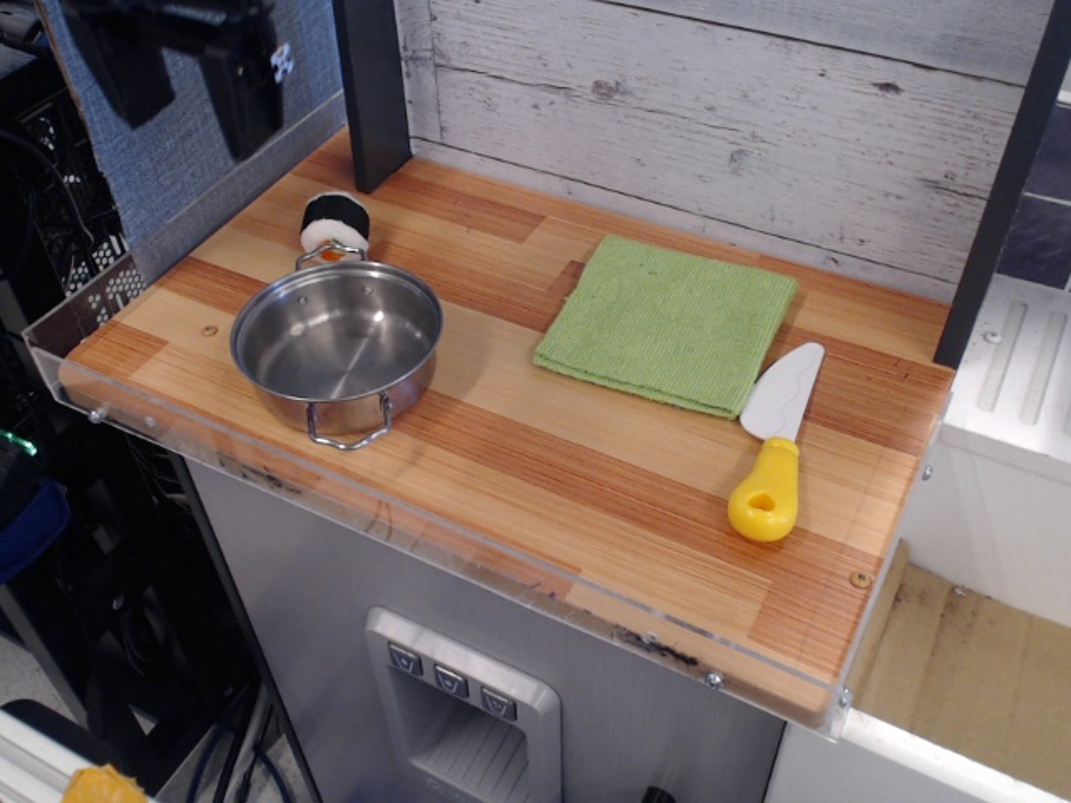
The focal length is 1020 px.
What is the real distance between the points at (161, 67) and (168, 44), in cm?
4.1
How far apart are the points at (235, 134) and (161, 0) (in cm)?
5.1
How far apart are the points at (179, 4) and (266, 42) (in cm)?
3.1
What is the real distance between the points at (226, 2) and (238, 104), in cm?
3.6
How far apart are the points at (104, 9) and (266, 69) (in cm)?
7.6
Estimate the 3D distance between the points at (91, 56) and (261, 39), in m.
0.083
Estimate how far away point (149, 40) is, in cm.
38.0
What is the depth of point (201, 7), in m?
0.348
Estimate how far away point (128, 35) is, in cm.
38.4
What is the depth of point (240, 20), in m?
0.358
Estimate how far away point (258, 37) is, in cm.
35.3
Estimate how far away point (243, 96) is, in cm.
36.6
